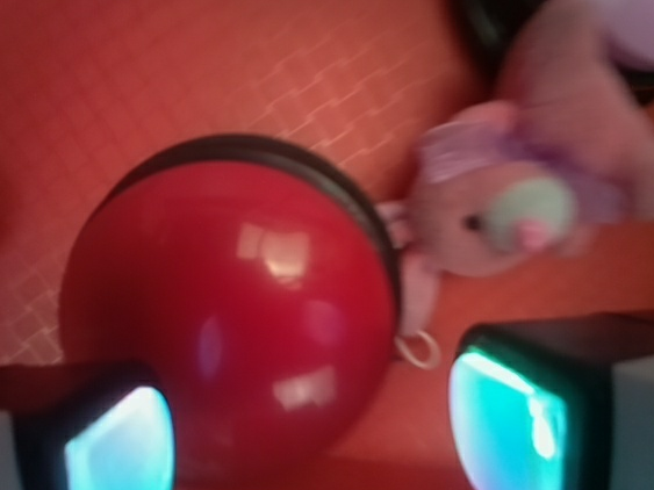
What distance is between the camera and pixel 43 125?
98 millimetres

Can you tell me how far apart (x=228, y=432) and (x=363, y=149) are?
0.08 m

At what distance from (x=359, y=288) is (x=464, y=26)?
0.282ft

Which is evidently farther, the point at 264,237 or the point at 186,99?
the point at 186,99

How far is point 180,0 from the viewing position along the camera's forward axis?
0.10 meters

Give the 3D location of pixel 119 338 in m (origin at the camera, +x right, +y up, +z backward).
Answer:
(-0.039, -0.018, -0.070)

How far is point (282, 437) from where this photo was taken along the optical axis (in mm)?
75

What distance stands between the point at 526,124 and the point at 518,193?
0.058 ft

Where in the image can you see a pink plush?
[519, 195]

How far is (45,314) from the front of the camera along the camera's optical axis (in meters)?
0.10

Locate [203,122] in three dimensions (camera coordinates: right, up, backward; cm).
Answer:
(-3.4, 3.3, -10.3)

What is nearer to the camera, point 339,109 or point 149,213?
point 149,213

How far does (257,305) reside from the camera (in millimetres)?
68

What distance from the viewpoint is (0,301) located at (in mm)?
101

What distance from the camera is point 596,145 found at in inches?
3.15

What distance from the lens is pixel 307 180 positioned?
0.253 ft

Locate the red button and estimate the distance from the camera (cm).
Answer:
[230, 311], 6.8 cm

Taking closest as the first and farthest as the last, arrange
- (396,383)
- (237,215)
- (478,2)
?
(237,215)
(478,2)
(396,383)
